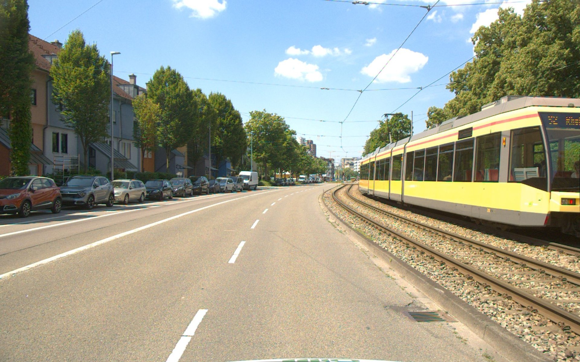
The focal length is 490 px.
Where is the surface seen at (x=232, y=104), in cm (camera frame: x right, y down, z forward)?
(-953, -1079, 7477)

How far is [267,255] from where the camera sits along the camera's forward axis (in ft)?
32.1

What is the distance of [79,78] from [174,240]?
26.0m

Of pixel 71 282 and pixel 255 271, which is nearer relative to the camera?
pixel 71 282

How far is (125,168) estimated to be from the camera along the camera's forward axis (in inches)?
1677

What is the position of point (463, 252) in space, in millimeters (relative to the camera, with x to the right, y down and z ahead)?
(3655, 1531, 10553)

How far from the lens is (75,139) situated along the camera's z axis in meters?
40.0

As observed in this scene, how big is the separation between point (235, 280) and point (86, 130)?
98.1ft

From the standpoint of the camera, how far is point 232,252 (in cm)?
994

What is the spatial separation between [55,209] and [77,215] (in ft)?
7.27

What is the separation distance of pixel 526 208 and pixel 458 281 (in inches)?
195

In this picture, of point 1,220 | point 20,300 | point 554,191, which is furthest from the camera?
point 1,220

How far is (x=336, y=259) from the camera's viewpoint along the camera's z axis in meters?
9.47

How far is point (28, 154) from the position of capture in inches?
1026

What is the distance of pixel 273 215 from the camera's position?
19741 mm

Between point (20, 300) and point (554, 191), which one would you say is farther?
point (554, 191)

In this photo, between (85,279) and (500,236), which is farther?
(500,236)

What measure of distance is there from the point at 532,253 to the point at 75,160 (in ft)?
122

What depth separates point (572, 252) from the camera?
33.4ft

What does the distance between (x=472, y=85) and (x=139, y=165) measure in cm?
4018

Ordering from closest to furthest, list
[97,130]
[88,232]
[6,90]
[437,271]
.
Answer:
[437,271], [88,232], [6,90], [97,130]

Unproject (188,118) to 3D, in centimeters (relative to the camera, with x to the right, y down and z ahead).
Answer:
(-1175, -633, 5408)

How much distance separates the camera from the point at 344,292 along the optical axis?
6.73 meters
